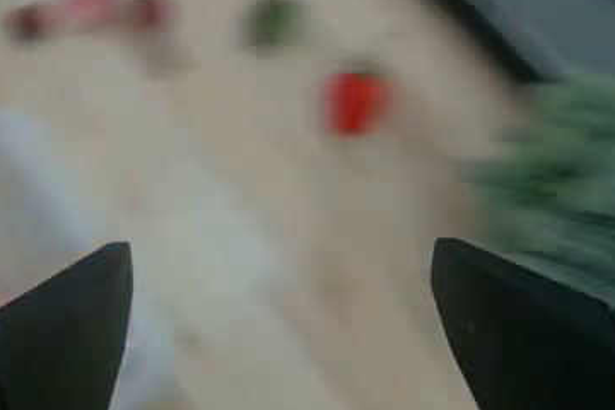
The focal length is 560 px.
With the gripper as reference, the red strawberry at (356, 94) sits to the right.
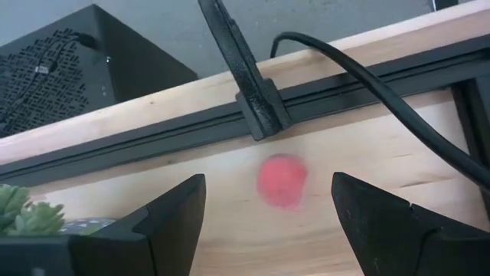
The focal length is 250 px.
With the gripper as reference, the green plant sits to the left.
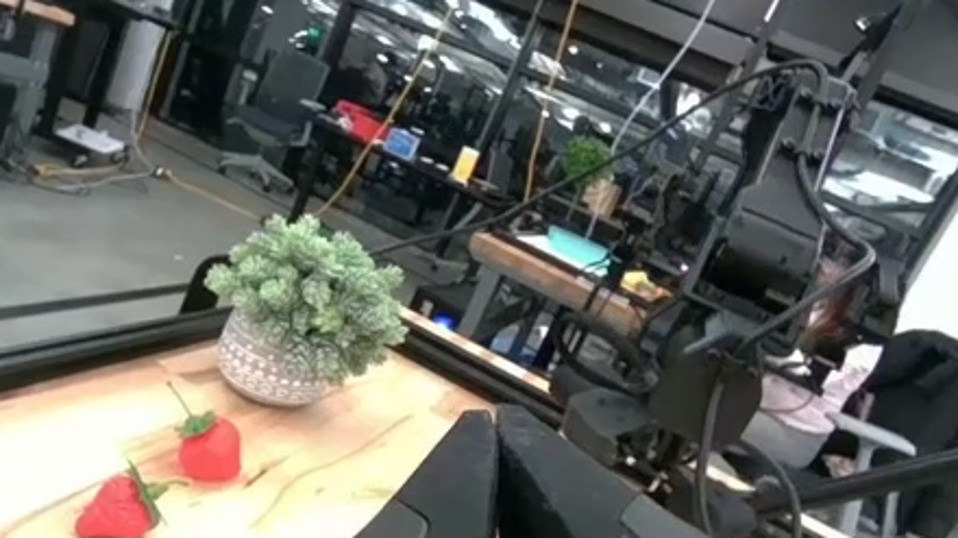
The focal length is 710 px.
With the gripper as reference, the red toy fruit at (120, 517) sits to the left.
